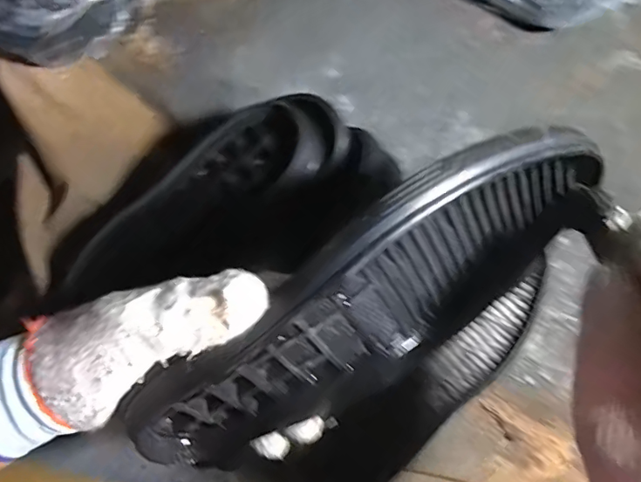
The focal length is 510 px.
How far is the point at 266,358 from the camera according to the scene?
0.788ft

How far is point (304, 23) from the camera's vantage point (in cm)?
51.3

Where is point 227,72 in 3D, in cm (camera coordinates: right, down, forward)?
(-9.0, -15.7, 48.1)

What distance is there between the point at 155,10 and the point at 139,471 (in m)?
0.432

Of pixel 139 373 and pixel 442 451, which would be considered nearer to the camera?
pixel 139 373

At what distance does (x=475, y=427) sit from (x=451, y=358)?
0.088 m

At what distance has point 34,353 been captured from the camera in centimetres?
23.0

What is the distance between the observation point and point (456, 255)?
0.263 metres

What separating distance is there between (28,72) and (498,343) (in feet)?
1.612

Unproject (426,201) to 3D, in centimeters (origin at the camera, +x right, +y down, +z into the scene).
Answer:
(4.3, -1.6, 21.7)

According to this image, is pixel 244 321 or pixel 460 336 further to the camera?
pixel 460 336

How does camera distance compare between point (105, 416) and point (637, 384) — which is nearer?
point (637, 384)

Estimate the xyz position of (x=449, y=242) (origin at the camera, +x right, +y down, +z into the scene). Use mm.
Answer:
(61, 2, 254)

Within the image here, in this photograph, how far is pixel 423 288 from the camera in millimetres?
260

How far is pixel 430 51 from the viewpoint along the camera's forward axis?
518mm

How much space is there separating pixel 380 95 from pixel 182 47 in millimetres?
193

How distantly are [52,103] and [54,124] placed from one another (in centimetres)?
2.1

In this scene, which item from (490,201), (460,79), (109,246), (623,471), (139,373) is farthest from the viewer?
(460,79)

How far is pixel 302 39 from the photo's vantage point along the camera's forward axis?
50.6 cm

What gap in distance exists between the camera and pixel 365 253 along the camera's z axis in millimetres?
214

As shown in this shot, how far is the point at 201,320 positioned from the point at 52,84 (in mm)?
375

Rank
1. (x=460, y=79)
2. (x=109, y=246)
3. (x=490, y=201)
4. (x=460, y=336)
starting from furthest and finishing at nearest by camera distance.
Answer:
(x=460, y=79) > (x=460, y=336) > (x=109, y=246) > (x=490, y=201)

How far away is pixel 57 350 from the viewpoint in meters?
0.221
